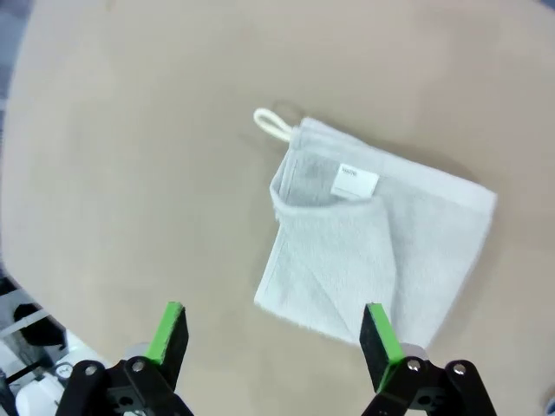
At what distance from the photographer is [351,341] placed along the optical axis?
26.9 centimetres

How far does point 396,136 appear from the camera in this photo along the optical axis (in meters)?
0.232

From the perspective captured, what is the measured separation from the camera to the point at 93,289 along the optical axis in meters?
0.370

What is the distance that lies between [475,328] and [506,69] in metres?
0.230

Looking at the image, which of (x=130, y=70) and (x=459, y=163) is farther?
(x=130, y=70)

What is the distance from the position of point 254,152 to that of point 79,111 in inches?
9.70

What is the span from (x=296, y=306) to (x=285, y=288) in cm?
1.9

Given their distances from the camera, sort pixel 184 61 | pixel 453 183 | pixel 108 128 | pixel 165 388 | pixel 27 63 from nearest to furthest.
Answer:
1. pixel 165 388
2. pixel 453 183
3. pixel 184 61
4. pixel 108 128
5. pixel 27 63

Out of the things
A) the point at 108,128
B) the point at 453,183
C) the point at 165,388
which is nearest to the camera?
the point at 165,388

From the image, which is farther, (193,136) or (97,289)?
(97,289)

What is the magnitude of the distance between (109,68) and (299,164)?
0.253m

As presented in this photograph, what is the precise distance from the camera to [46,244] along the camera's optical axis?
39.1cm

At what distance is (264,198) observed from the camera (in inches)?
10.80

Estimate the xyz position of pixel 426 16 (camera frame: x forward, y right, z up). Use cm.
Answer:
(20.3, 12.2, 16.3)

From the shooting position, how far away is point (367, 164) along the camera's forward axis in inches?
8.95

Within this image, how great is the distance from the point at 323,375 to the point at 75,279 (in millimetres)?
356

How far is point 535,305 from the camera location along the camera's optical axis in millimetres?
216

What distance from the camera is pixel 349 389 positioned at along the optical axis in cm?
28.6

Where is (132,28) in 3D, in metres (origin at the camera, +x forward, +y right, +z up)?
(0.281, -0.164, 0.208)

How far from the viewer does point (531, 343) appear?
22.1 centimetres

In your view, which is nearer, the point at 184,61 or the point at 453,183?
the point at 453,183

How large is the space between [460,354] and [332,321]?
13.3 cm

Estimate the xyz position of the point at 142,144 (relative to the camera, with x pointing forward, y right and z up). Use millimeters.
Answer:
(301, -142, 73)
